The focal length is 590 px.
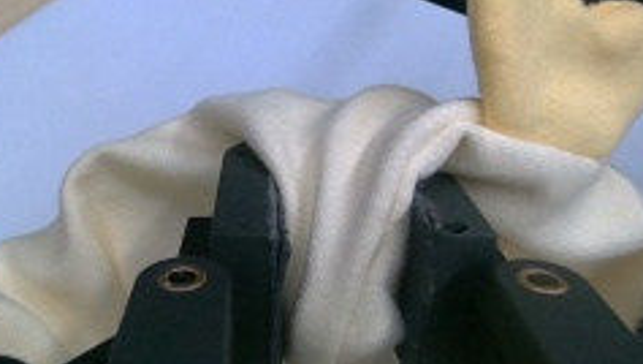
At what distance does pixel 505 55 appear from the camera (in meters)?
0.090

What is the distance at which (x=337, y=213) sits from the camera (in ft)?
0.285

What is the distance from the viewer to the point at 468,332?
8.0 cm

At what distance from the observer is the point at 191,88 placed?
289 mm

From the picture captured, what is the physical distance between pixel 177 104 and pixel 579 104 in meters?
0.217

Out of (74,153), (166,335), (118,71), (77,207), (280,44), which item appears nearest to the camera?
(166,335)

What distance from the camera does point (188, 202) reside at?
0.111 metres

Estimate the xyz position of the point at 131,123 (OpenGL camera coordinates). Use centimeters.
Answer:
(-8.9, 2.7, -26.8)

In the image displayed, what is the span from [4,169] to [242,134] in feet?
0.613

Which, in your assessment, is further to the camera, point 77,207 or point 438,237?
point 77,207

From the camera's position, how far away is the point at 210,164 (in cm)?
10.4

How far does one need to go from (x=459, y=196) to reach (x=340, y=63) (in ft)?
0.798

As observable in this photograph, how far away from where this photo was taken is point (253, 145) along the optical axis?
0.094 m

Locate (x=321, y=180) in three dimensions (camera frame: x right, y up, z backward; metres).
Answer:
(0.000, 0.000, -0.089)

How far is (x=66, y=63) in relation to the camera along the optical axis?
0.284m

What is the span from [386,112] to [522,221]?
0.090 ft

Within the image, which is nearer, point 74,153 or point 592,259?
point 592,259

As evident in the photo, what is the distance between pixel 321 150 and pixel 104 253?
52mm

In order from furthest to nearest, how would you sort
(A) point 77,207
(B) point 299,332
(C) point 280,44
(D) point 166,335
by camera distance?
(C) point 280,44, (A) point 77,207, (B) point 299,332, (D) point 166,335

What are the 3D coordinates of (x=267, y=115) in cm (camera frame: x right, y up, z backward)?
(-0.9, 1.1, -9.5)

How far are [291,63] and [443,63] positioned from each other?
8.8 centimetres

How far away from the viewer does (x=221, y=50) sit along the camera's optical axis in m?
0.312

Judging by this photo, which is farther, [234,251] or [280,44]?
[280,44]
